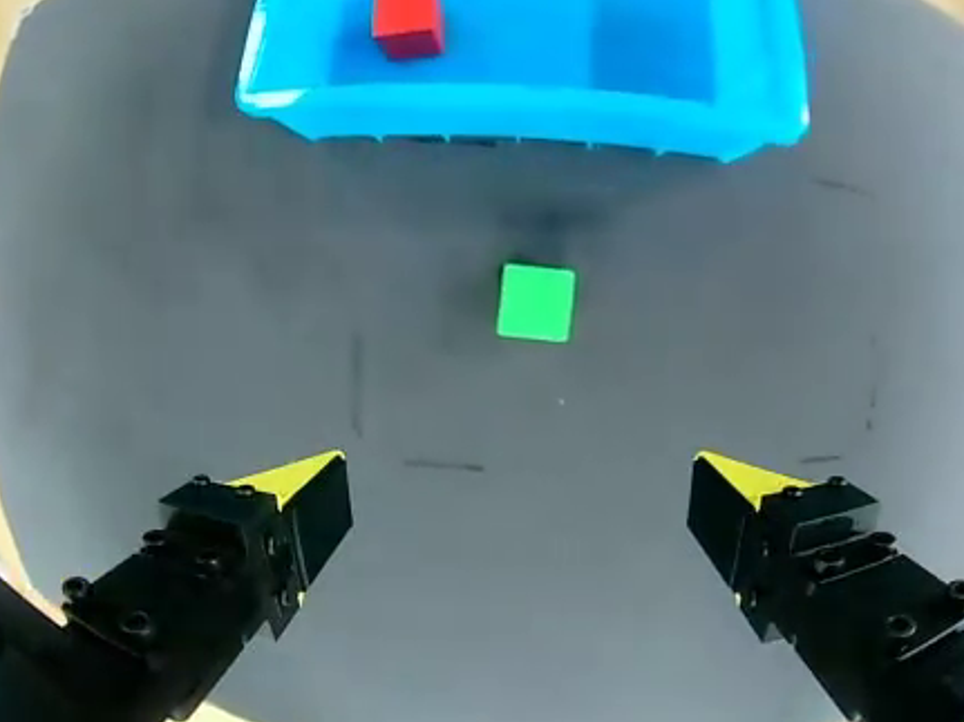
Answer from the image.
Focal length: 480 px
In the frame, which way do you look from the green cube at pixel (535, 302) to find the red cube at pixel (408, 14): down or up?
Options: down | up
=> up
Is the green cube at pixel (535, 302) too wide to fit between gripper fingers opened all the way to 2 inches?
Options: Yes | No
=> No
